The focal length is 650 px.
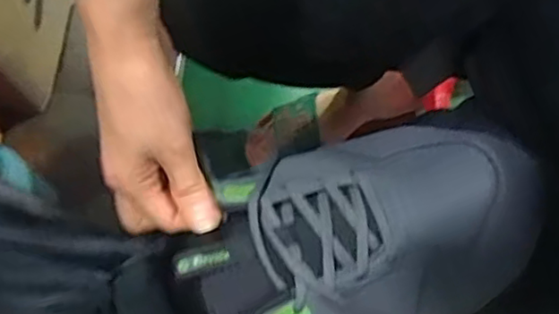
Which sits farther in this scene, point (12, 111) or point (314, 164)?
point (12, 111)

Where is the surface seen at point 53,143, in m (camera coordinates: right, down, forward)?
(-0.288, -0.016, 0.843)

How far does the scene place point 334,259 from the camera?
38.4cm

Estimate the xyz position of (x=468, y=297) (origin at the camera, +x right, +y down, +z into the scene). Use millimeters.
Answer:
(119, 88, 394)

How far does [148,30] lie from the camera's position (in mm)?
351

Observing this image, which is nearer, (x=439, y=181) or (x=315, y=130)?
(x=439, y=181)

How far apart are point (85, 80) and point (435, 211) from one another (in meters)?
0.604

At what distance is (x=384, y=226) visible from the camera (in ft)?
1.269

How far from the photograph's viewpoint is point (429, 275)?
15.20 inches

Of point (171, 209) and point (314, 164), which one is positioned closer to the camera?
point (171, 209)

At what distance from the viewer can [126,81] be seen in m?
0.350

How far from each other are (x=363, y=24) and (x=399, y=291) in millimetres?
219

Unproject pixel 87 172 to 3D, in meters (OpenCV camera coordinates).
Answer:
(-0.247, 0.021, 0.847)

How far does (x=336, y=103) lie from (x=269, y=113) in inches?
4.18

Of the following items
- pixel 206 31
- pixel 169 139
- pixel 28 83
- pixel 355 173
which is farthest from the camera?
pixel 28 83

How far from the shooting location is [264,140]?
0.917m

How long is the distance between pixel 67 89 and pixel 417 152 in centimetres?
57.3

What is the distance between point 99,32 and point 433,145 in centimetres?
21.8

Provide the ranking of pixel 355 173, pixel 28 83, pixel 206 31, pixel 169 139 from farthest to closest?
pixel 28 83 > pixel 206 31 > pixel 355 173 > pixel 169 139

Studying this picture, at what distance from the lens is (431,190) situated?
0.392 m

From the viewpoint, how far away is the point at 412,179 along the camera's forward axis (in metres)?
0.401

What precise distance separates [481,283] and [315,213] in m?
0.111

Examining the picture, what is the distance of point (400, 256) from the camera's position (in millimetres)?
384
